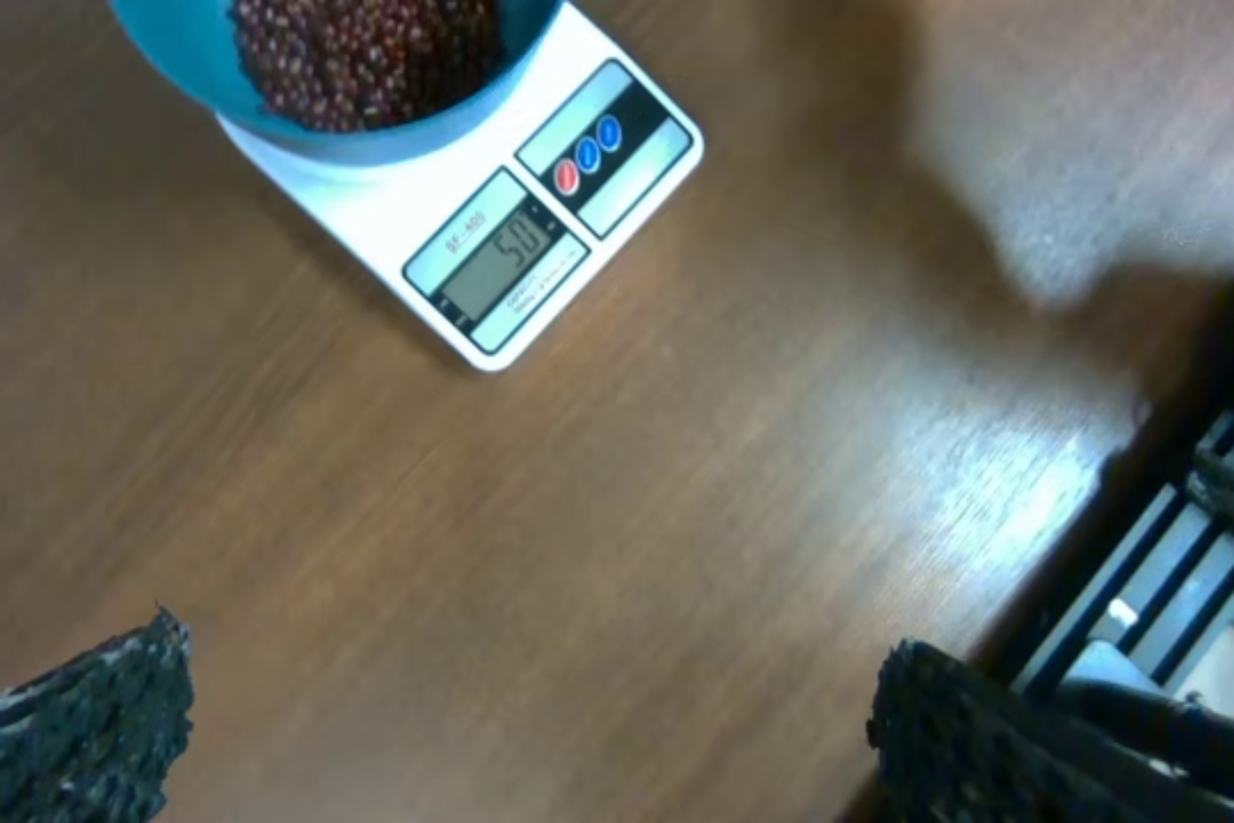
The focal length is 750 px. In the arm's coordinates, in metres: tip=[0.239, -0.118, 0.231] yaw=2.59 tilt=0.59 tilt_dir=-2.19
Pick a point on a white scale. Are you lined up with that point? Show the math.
White scale: pixel (485, 225)
Spot straight below the gripper: (518, 559)
Error right in the image ≈ -0.017 m
Error up in the image ≈ 0.147 m
Image right, in the arm's axes = (cos(yaw), sin(yaw)) = (cos(2.59), sin(2.59)) = (-0.852, 0.524)
Image up, in the arm's axes = (-sin(yaw), cos(yaw)) = (-0.524, -0.852)
Move = error right × image right + error up × image up = -0.017 × (-0.852, 0.524) + 0.147 × (-0.524, -0.852) = (-0.063, -0.134) m
Goal = tip + move = (0.239, -0.118) + (-0.063, -0.134) = (0.176, -0.252) m
Length of the move = √((-0.063)² + (-0.134)²) = 0.148 m
Lined up (within 0.02 m)? 0.148 ≥ 0.02, so no
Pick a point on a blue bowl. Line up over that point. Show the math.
Blue bowl: pixel (186, 53)
Spot straight below the gripper: (518, 559)
Error right in the image ≈ -0.126 m
Error up in the image ≈ 0.190 m
Image right, in the arm's axes = (cos(yaw), sin(yaw)) = (cos(2.59), sin(2.59)) = (-0.852, 0.524)
Image up, in the arm's axes = (-sin(yaw), cos(yaw)) = (-0.524, -0.852)
Move = error right × image right + error up × image up = -0.126 × (-0.852, 0.524) + 0.190 × (-0.524, -0.852) = (0.008, -0.228) m
Goal = tip + move = (0.239, -0.118) + (0.008, -0.228) = (0.247, -0.346) m
Length of the move = √(0.008² + (-0.228)²) = 0.228 m
Lined up to begin with (within 0.02 m)? 0.228 ≥ 0.02, so no
